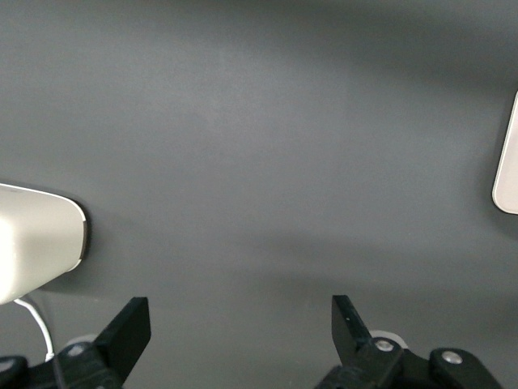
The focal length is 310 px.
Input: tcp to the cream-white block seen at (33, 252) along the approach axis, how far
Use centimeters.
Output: 25.5 centimeters
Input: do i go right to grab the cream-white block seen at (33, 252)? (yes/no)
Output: no
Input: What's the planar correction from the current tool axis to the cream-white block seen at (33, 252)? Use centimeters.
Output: left: 30.0 centimeters; down: 3.4 centimeters
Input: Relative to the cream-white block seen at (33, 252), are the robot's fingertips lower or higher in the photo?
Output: lower
